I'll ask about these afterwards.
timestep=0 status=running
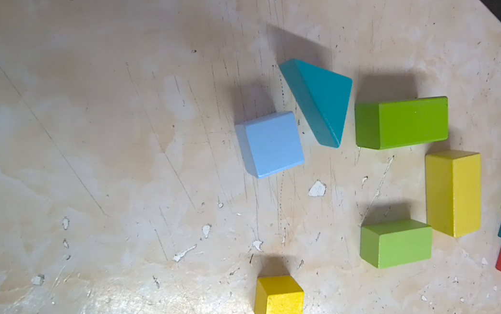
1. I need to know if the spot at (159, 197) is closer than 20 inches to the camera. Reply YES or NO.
YES
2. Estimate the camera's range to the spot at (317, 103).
7.5 inches
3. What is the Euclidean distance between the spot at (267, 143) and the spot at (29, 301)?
5.9 inches
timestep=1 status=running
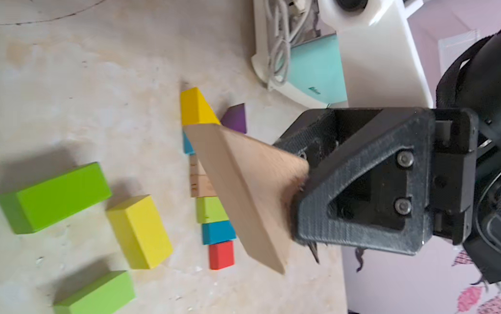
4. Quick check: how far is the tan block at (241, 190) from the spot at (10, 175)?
9.3 inches
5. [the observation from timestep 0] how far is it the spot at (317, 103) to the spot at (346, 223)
3.8 inches
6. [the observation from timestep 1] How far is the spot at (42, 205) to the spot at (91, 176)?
1.6 inches
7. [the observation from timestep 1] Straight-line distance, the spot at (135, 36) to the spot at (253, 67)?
8.9 inches
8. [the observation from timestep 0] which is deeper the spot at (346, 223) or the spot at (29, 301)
The spot at (346, 223)
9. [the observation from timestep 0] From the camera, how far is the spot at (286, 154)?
7.4 inches
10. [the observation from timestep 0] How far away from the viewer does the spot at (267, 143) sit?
7.2 inches
